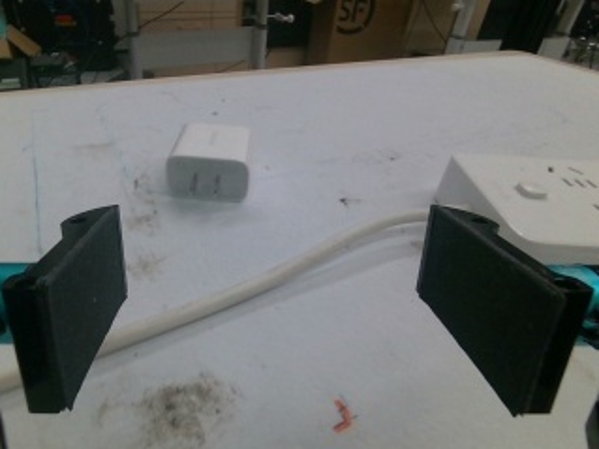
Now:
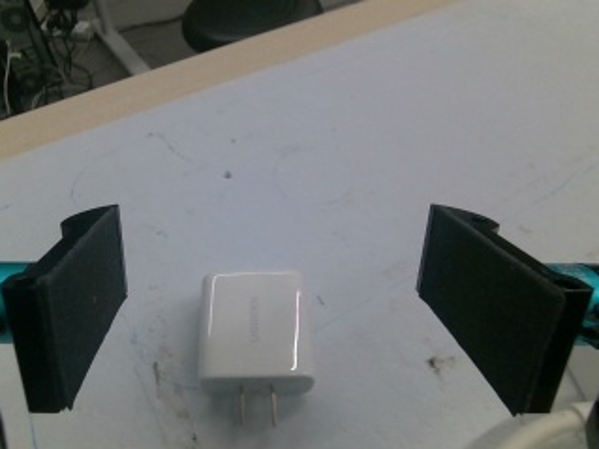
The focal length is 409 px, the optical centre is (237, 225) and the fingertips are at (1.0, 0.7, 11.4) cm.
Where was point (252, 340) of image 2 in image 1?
[210, 144]
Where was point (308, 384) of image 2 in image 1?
[245, 182]
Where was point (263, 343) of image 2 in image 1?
[217, 146]
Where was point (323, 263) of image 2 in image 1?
[274, 153]
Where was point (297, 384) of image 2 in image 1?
[237, 180]
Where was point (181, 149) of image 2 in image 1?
[183, 100]
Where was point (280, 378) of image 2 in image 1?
[226, 163]
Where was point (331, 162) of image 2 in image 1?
[293, 115]
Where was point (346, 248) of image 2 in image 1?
[293, 149]
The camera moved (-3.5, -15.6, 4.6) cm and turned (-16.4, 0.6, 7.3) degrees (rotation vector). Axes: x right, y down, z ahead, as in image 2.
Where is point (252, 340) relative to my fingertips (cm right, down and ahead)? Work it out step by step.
Same point in image 1: (210, 144)
Lens distortion: small
Corrected for the turn = (210, 144) rotated by (16.4, -0.6, -7.3) degrees = (183, 16)
Shift in y = 16 - 340 = -324 px
Pixels from centre = 16 - 225 = -209 px
Depth = (focal length * move down - pixels from centre * move ahead) / shift = (409 * (-15.6) - (-209) * 4.6) / (-324) = (-6380.4 - (-961.4)) / (-324) = -5419 / (-324) = 16.7 cm
Right of the camera = (x - centre x) * depth / focal length = (252 - 237) * 16.7 / 409 = 0.6 cm
Down from the camera = (y - centre y) * depth / focal length = (340 - 225) * 16.7 / 409 = 4.7 cm
Offset = (right, down, depth) - fingertips = (0.6, 4.7, 16.7) - (1.0, 0.7, 11.4) = (-0.4, 4.0, 5.3) cm
Is that point where the fingertips would close? no
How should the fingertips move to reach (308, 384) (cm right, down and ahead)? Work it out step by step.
Same point in image 1: (245, 182)
Lens distortion: small
Corrected for the turn = (245, 182) rotated by (16.4, -0.6, -7.3) degrees = (227, 56)
Shift in y = 56 - 384 = -328 px
Pixels from centre = 56 - 225 = -169 px
Depth = (focal length * move down - pixels from centre * move ahead) / shift = (409 * (-15.6) - (-169) * 4.6) / (-328) = (-6380.4 - (-777.4)) / (-328) = -5603 / (-328) = 17.1 cm
Right of the camera = (x - centre x) * depth / focal length = (308 - 237) * 17.1 / 409 = 3.0 cm
Down from the camera = (y - centre y) * depth / focal length = (384 - 225) * 17.1 / 409 = 6.6 cm
Offset = (right, down, depth) - fingertips = (3.0, 6.6, 17.1) - (1.0, 0.7, 11.4) = (2.0, 5.9, 5.7) cm
Is that point where the fingertips would close? no
